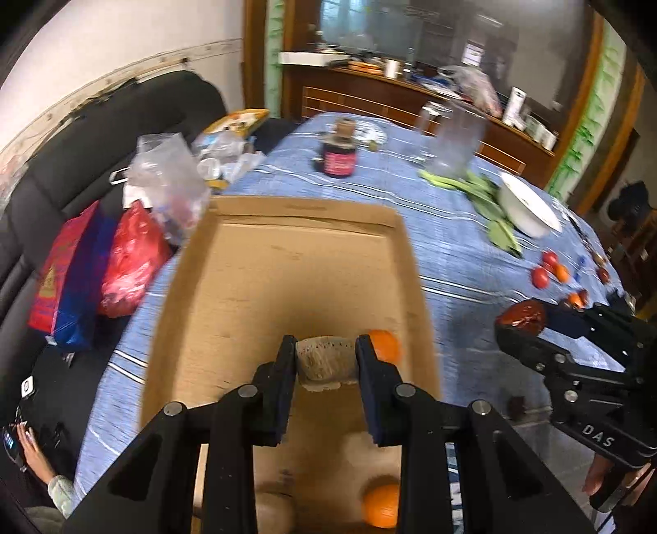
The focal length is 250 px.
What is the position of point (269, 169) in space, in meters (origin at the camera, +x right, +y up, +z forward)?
(-0.084, 0.158, 0.340)

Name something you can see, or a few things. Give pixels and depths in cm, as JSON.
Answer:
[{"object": "cardboard tray", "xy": [295, 206], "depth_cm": 24.9}]

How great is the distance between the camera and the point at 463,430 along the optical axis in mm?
60

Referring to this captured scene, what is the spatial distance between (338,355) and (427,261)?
20.9 cm

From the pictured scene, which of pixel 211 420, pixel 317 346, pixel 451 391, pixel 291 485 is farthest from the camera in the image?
pixel 451 391

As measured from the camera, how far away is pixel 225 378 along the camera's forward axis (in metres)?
0.173

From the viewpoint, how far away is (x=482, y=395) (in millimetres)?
182

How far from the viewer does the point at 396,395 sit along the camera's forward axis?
0.244ft

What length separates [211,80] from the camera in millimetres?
877

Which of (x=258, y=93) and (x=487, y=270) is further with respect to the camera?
(x=258, y=93)

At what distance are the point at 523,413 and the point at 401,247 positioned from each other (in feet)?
0.707

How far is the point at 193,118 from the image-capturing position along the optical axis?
0.808 meters

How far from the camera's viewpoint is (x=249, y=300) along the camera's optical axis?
215mm

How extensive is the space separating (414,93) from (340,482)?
102.7 cm

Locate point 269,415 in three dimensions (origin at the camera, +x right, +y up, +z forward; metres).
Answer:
(-0.018, -0.044, 0.069)

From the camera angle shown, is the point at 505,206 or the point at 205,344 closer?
the point at 205,344

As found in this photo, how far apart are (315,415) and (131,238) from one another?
21.83 inches

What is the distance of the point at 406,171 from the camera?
15.50 inches
